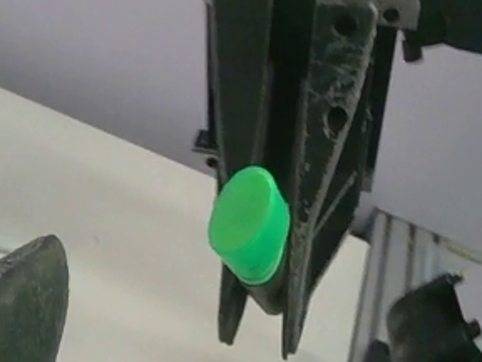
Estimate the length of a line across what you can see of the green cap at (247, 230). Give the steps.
Physical size ≈ 3.3 cm
Edge pixels: (237, 276), (261, 168)
Size in pixels = sqrt((261 - 237)^2 + (276 - 168)^2) = 111 px
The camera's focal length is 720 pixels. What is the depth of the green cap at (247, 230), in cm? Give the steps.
Depth = focal length * physical size / size in pixels = 720 * 3.3 / 111 = 21.4 cm
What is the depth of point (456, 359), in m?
0.47
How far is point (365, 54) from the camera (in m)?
0.25
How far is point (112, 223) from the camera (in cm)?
67.4
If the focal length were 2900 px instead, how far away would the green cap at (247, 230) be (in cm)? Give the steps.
Depth = focal length * physical size / size in pixels = 2900 * 3.3 / 111 = 86.2 cm
